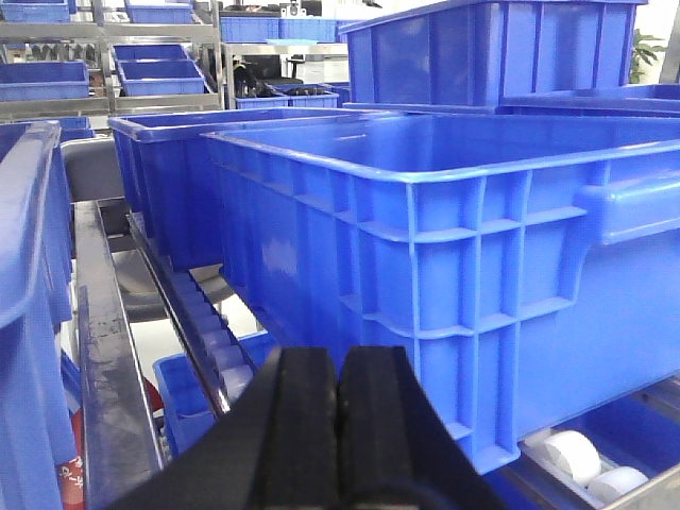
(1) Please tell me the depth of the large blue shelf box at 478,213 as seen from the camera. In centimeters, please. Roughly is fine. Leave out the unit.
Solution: 24
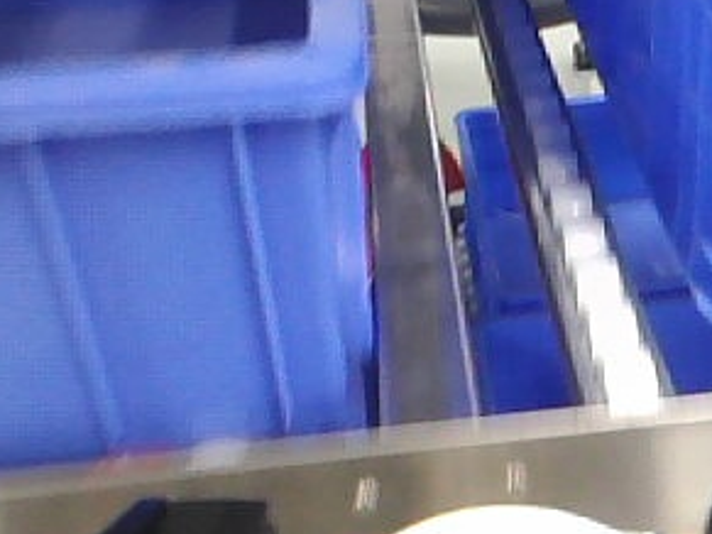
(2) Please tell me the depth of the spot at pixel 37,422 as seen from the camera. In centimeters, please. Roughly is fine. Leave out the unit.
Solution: 46
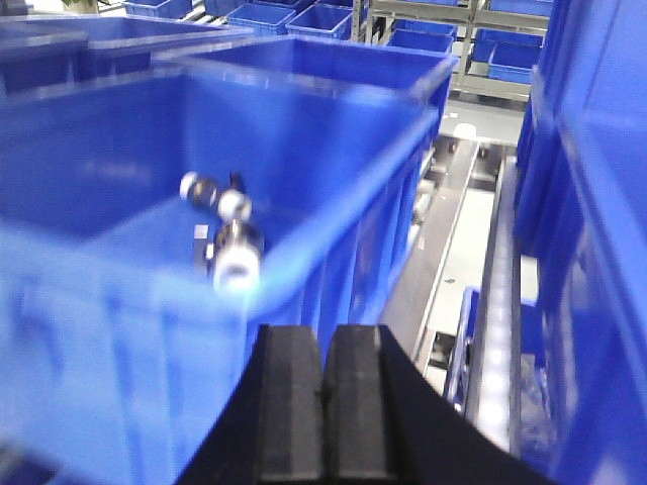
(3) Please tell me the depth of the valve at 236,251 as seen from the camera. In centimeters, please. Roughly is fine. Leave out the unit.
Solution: 45
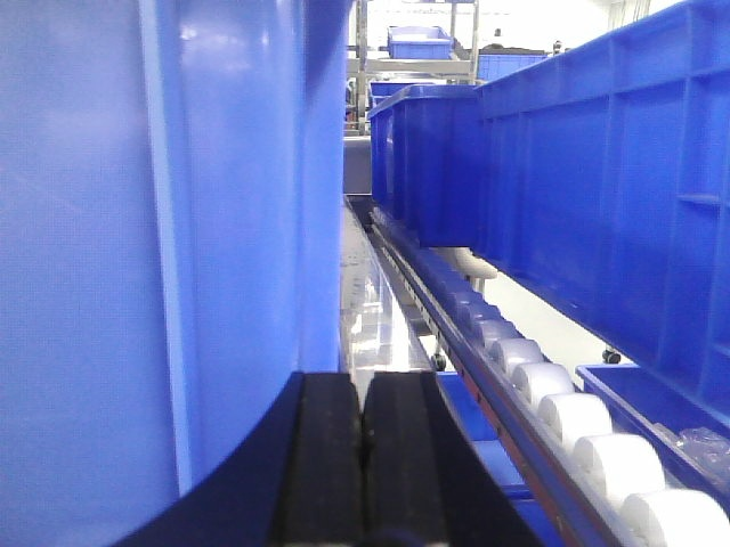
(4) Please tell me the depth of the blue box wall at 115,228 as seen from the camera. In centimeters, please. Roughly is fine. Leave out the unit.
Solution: 16
